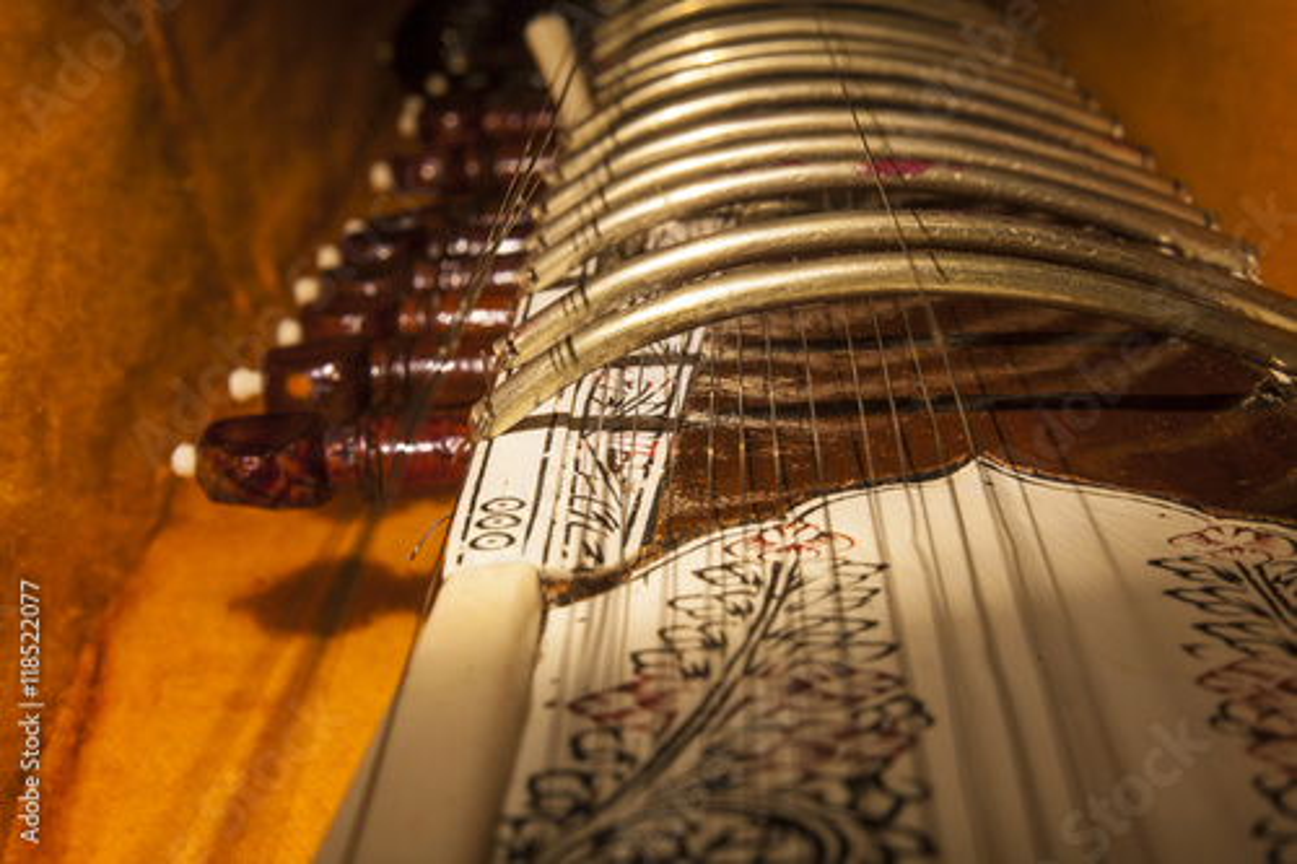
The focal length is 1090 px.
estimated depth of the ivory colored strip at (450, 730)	7 in.
